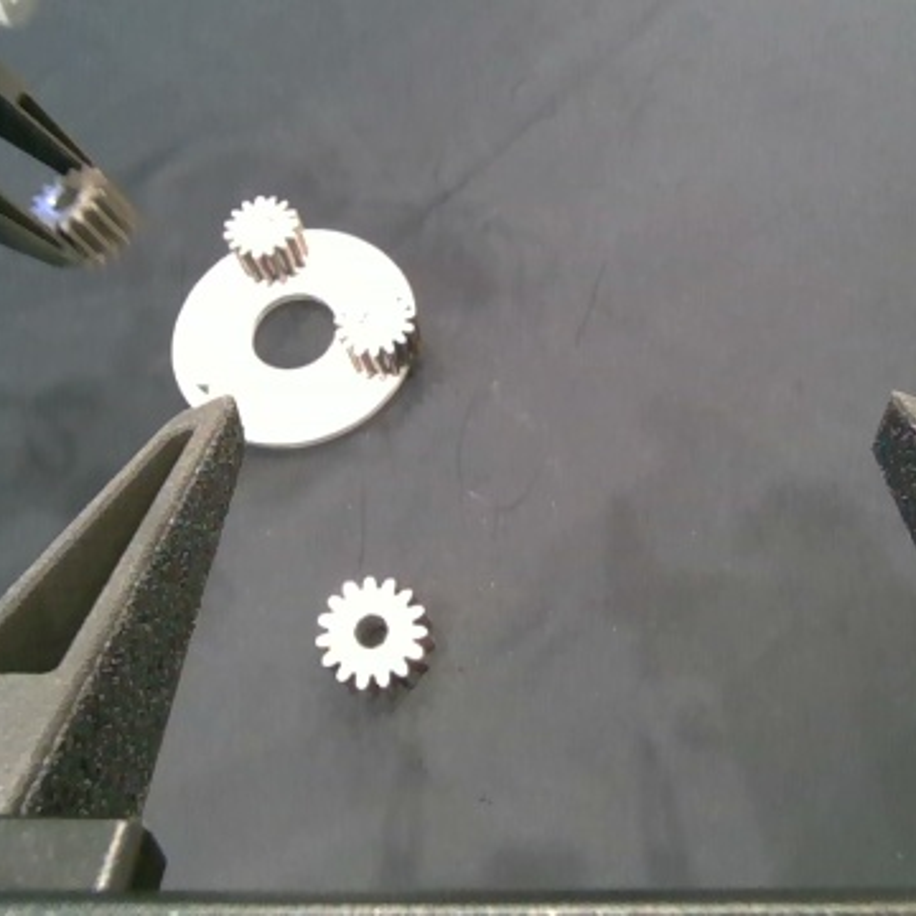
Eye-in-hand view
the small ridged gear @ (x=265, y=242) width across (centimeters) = 4.0
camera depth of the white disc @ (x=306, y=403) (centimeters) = 44.6
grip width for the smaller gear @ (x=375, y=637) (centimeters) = 5.1
